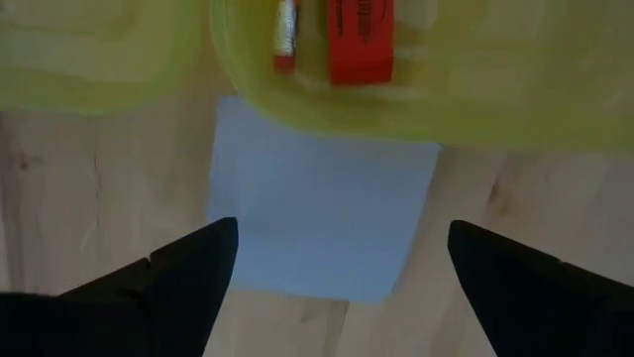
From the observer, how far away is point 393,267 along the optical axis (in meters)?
0.131

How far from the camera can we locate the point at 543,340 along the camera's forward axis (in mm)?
70

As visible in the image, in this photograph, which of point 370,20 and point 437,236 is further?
point 437,236

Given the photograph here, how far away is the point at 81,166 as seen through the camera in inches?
4.40

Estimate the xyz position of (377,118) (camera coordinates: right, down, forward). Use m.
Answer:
(0.020, -0.021, 0.107)

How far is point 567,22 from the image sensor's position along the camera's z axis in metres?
0.106

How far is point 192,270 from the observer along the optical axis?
0.075 m

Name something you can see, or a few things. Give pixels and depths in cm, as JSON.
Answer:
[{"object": "pale blue notepad", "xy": [322, 214], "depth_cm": 12.1}, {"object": "orange pencil", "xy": [285, 36], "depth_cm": 9.7}, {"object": "red eraser", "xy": [362, 40], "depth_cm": 9.7}]

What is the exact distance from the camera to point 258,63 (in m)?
0.098

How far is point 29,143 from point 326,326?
0.132 metres

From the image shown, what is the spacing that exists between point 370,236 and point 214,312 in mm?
64

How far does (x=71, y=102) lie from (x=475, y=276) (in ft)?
0.451

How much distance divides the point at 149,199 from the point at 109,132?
0.087 ft

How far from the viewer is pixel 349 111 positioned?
0.346ft

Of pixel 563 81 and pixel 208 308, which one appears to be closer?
pixel 208 308

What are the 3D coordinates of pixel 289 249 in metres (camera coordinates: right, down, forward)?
(-0.012, 0.026, 0.125)

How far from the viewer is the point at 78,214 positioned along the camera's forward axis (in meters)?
0.117

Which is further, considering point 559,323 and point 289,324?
point 289,324
